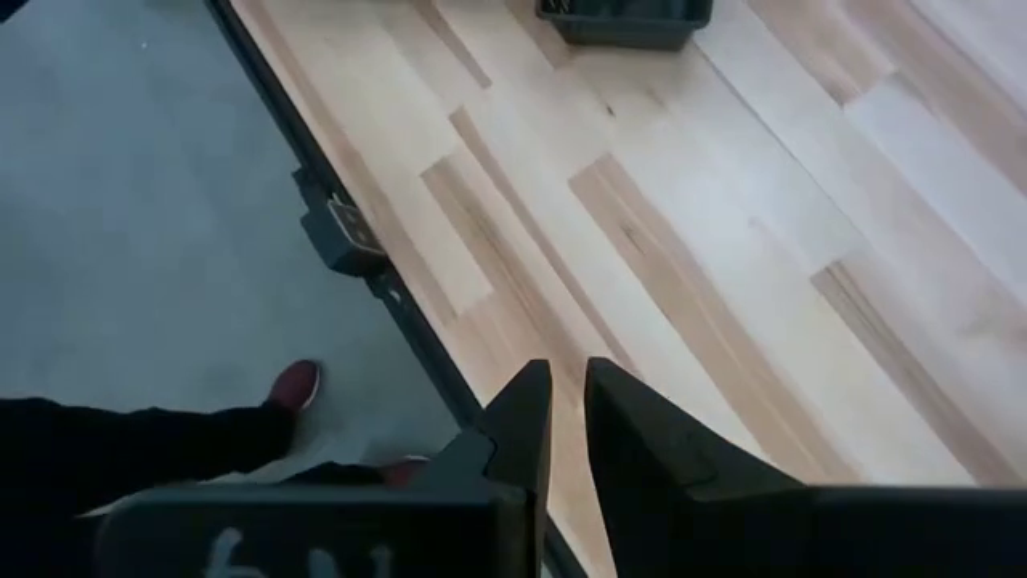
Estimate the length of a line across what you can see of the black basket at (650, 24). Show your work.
Actual size: about 10.3 cm
Edges: (554, 24), (705, 24)
Size in the image = 705 - 554 = 151 px
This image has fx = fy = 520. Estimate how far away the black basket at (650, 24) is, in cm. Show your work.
Depth = focal length * actual size / size in the image = 520 * 10.3 / 151 = 35.5 cm
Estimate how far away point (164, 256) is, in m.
1.480
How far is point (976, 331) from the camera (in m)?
0.316
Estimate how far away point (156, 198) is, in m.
1.508
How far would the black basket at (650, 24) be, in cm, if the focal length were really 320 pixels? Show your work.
Depth = focal length * actual size / size in the image = 320 * 10.3 / 151 = 21.8 cm
